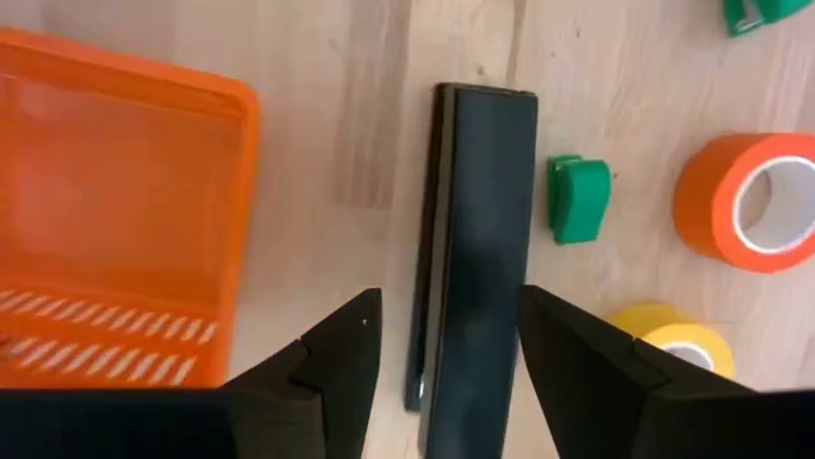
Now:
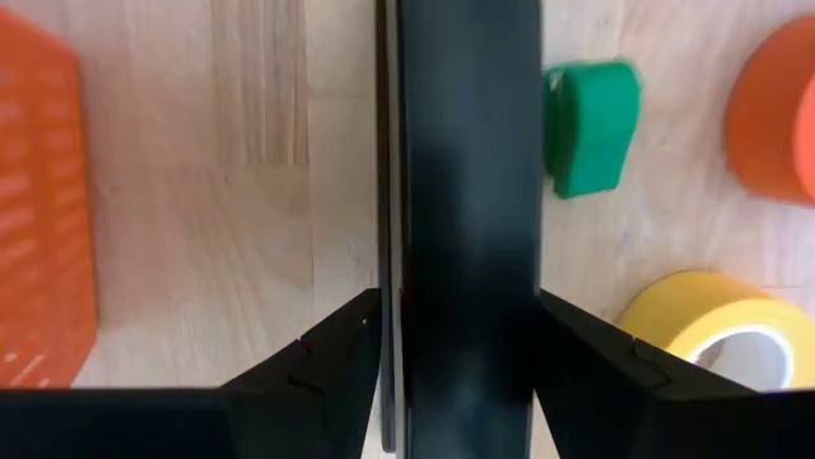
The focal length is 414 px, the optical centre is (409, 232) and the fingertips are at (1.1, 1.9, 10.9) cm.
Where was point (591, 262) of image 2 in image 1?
[577, 289]
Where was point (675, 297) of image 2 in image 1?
[635, 317]
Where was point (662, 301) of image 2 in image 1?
[626, 319]
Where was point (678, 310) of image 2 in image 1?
[637, 325]
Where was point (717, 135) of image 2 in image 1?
[668, 210]
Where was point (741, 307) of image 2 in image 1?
[679, 327]
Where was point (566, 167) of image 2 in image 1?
[561, 224]
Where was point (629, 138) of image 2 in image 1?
[605, 207]
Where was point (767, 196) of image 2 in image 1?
[703, 254]
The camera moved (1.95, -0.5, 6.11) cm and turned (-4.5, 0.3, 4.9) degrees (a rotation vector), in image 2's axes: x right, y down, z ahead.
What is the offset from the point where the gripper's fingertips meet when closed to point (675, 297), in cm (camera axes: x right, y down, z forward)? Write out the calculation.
In image 1: (635, 317)
Lens distortion: small
Without the rotation = (635, 317) rotated by (4.5, -0.3, -4.9) degrees = (635, 264)
Parallax in x = 635 - 675 = -40 px
Pixels from centre = 635 - 409 = 226 px
Depth = (focal length * move right - pixels from centre * move ahead) / parallax = (414 * 1.95 - 226 * 6.11) / (-40) = (807.3 - 1380.86) / (-40) = -573.56 / (-40) = 14.3 cm
Right of the camera = (x - centre x) * depth / focal length = (675 - 409) * 14.3 / 414 = 9.2 cm
Down from the camera = (y - centre y) * depth / focal length = (297 - 232) * 14.3 / 414 = 2.2 cm
Offset = (right, down, depth) - fingertips = (9.2, 2.2, 14.3) - (1.1, 1.9, 10.9) = (8.1, 0.3, 3.4) cm
Would closing now pinch that exact spot? no
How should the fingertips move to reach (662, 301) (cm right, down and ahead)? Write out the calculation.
In image 1: (626, 319)
Lens distortion: small
Without the rotation = (626, 319) rotated by (4.5, -0.3, -4.9) degrees = (626, 267)
Parallax in x = 626 - 662 = -36 px
Pixels from centre = 626 - 409 = 217 px
Depth = (focal length * move right - pixels from centre * move ahead) / parallax = (414 * 1.95 - 217 * 6.11) / (-36) = (807.3 - 1325.87) / (-36) = -518.57 / (-36) = 14.4 cm
Right of the camera ~ 8.9 cm
Down from the camera ~ 2.5 cm
Offset = (right, down, depth) - fingertips = (8.9, 2.5, 14.4) - (1.1, 1.9, 10.9) = (7.8, 0.6, 3.5) cm
Would closing now pinch that exact spot? no
